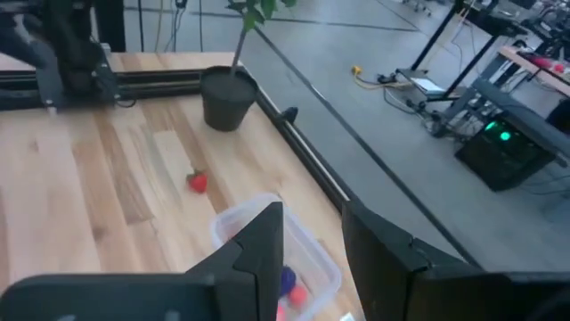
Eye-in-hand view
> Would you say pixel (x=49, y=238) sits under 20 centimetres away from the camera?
No
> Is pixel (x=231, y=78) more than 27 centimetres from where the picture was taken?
Yes
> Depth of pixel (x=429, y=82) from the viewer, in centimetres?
326.8 centimetres
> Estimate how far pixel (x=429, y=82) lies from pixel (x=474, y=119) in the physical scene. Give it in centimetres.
62.4 centimetres
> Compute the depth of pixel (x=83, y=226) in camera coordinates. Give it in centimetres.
41.0 centimetres
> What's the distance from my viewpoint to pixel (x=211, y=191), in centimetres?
52.0 centimetres
